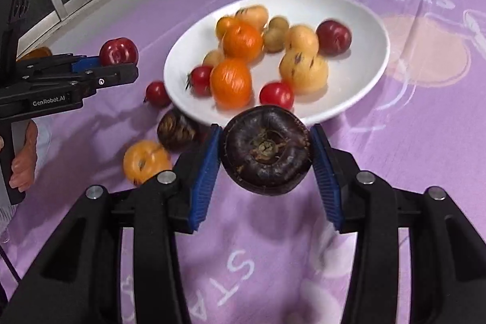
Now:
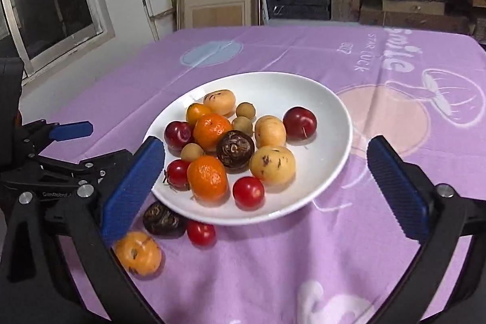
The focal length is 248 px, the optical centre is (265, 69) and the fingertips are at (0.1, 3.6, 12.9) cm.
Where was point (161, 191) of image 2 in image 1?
[180, 96]
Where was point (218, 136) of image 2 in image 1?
[247, 45]
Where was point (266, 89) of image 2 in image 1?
[301, 6]
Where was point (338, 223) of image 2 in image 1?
[369, 145]
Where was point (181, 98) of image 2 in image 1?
[212, 14]
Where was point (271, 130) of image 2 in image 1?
[302, 36]
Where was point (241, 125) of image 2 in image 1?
[273, 35]
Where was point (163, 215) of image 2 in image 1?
[178, 128]
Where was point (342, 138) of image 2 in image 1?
[378, 55]
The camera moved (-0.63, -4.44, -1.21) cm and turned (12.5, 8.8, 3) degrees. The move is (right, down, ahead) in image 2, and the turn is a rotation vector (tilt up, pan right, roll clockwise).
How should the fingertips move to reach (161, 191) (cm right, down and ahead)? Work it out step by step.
Same point in image 1: (180, 96)
Lens distortion: too large to triangulate
Estimated depth ≈ 21.6 cm
Right of the camera ≈ -10.7 cm
Down from the camera ≈ 12.6 cm
From the fingertips = (right, down, depth) - fingertips = (-10.7, 12.6, 21.6) - (0.1, 3.6, 12.9) = (-10.8, 9.0, 8.7) cm
Would closing now pinch that exact spot? no
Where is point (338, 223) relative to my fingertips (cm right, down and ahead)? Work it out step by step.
Same point in image 1: (369, 145)
Lens distortion: too large to triangulate
Estimated depth ≈ 19.3 cm
Right of the camera ≈ 6.9 cm
Down from the camera ≈ 14.5 cm
From the fingertips = (right, down, depth) - fingertips = (6.9, 14.5, 19.3) - (0.1, 3.6, 12.9) = (6.8, 10.9, 6.4) cm
Would closing now pinch that exact spot? no
